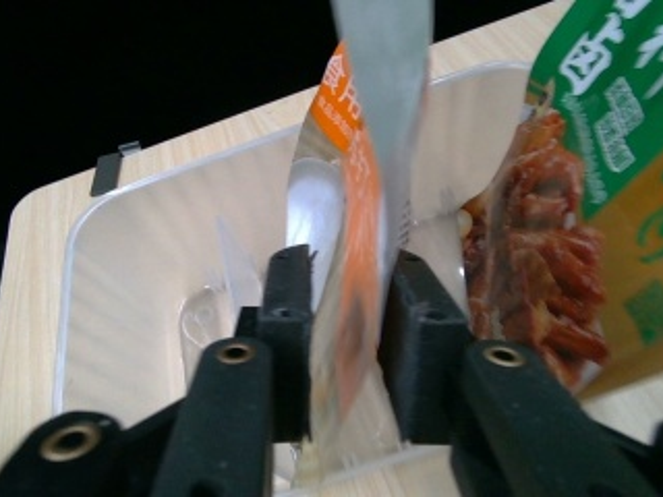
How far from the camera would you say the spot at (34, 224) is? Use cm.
Somewhere near 34.3 centimeters.

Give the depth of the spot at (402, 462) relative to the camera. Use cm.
Looks like 21.5 centimeters.

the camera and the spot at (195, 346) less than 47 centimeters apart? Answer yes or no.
yes

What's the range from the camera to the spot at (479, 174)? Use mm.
274 millimeters from the camera.

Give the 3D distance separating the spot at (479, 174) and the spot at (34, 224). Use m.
0.334 meters

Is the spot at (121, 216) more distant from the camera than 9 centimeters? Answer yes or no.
yes

